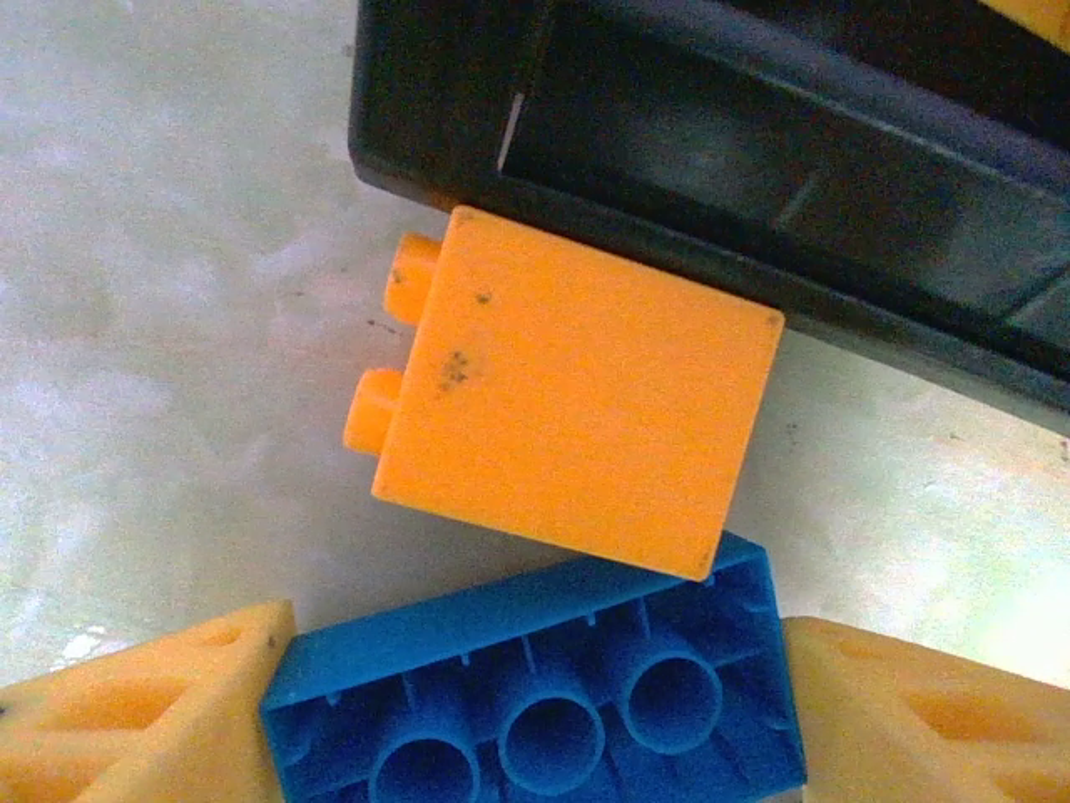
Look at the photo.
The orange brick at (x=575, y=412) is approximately four centimetres in width.
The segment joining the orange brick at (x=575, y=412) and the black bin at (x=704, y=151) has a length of three centimetres.
